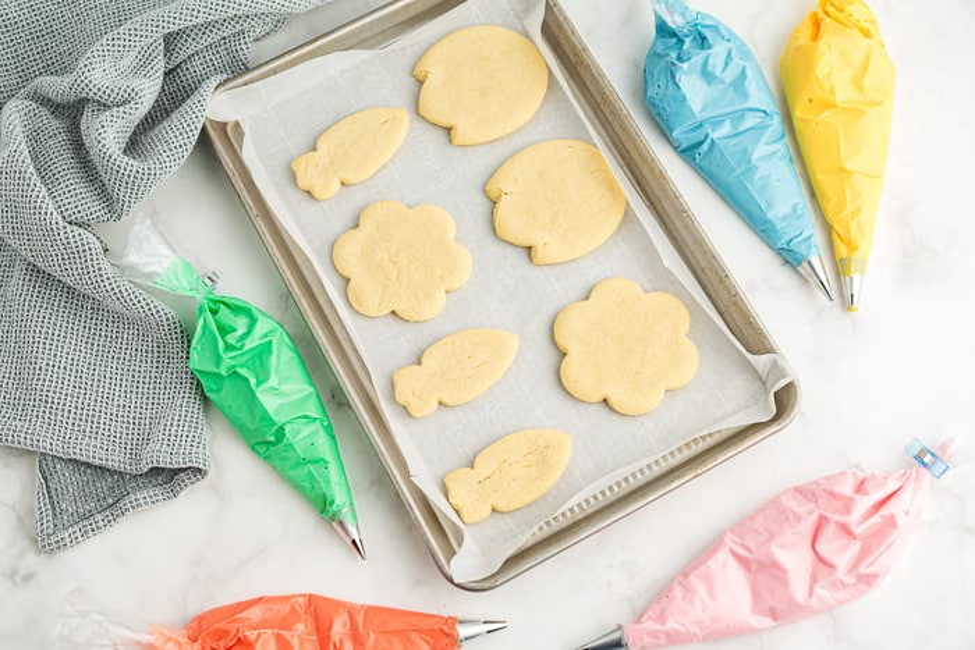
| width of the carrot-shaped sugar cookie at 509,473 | 1.8 inches |
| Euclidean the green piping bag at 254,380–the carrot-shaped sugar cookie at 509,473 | 6.8 inches |
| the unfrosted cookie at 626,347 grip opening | 3.6 inches |
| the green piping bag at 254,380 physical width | 2.4 inches |
